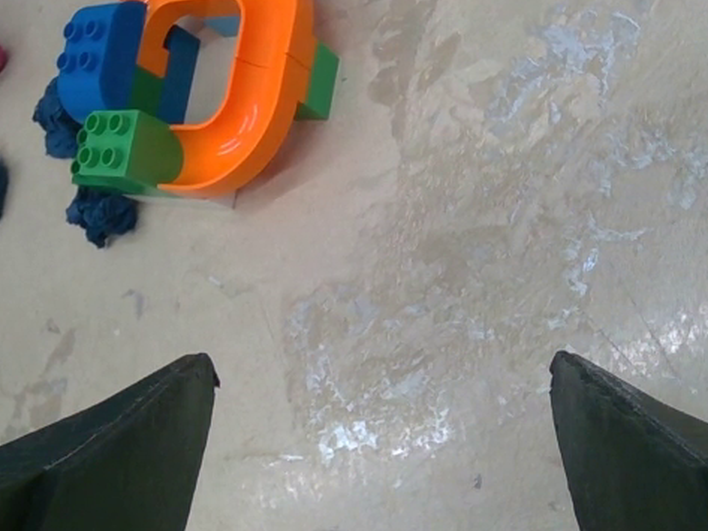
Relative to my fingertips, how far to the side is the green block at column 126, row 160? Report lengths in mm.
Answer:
114 millimeters left
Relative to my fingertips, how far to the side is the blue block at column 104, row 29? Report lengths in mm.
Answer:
133 millimeters left
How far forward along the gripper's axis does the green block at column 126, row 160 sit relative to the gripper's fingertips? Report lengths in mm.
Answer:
161 millimeters
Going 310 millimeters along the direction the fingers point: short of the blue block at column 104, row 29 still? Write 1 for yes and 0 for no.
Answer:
0
